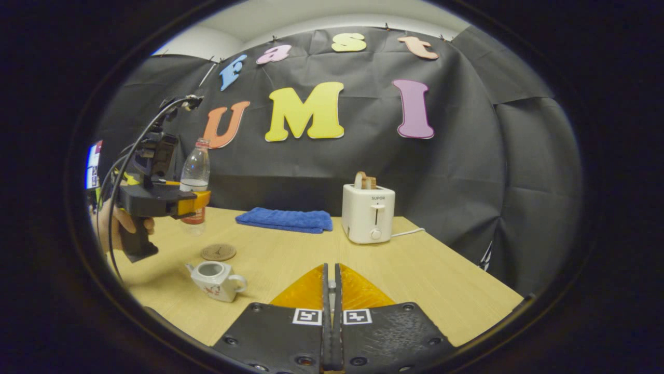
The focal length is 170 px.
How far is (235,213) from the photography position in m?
0.736

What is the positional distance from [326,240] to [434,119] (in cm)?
68.6

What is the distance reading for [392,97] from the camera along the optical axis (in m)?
0.557

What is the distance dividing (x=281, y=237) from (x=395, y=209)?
18.33 inches

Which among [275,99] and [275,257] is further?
[275,99]

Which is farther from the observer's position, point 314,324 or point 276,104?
point 276,104

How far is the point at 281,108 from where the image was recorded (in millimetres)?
676

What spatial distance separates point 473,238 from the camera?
0.589m

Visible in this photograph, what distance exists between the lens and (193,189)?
223mm

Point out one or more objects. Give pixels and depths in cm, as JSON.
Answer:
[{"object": "table", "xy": [425, 270], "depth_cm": 29.0}, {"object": "teapot", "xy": [215, 279], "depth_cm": 17.5}, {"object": "blue cloth", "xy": [284, 219], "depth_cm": 63.2}, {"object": "toaster", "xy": [369, 214], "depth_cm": 43.5}, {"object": "coaster", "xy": [218, 252], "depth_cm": 34.6}]

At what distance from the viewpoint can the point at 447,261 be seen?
31.0cm

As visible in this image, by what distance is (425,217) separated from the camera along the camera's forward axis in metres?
0.643

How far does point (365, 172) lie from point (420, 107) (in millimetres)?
409

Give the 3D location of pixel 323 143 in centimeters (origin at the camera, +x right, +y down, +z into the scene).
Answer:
(-2.3, -27.7, 66.8)

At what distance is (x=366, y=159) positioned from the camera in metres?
0.645

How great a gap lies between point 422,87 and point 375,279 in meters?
0.835

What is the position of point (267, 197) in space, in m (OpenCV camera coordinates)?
(-0.289, -0.029, 0.767)

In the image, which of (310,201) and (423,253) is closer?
(423,253)
